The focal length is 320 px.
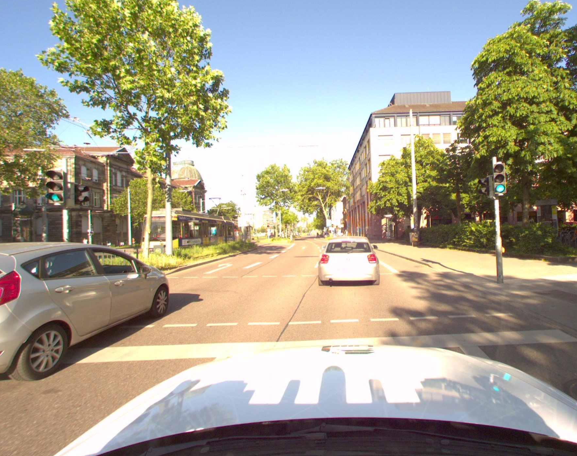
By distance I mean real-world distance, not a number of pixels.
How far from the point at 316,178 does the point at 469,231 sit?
54.5 m

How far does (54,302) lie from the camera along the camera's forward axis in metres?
4.12

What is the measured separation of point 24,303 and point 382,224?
57530mm

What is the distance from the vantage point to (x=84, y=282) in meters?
4.68

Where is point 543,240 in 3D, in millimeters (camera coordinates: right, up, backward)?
(10754, -524, -11676)

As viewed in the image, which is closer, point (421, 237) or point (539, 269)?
point (539, 269)

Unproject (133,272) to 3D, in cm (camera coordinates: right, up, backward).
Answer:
(-241, -70, -564)

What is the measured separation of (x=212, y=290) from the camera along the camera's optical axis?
31.2 ft

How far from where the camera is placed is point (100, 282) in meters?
4.87

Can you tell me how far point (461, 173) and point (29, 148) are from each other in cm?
3507

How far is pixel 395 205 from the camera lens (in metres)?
31.3

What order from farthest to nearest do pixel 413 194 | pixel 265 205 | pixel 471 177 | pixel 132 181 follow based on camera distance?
pixel 132 181
pixel 265 205
pixel 413 194
pixel 471 177

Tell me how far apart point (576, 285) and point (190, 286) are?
10.7 metres

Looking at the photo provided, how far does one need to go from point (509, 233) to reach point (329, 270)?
12.7m

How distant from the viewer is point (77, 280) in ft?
16.1

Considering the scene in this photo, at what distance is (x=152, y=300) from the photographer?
6161 mm

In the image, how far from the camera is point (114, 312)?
16.9 ft

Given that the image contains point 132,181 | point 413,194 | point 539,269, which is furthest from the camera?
point 132,181

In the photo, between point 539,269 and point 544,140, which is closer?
point 539,269

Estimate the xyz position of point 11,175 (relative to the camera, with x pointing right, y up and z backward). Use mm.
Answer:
(-24624, 4827, -33865)

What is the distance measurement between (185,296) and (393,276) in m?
6.57

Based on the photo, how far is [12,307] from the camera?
3664 millimetres

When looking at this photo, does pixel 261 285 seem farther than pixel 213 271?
No
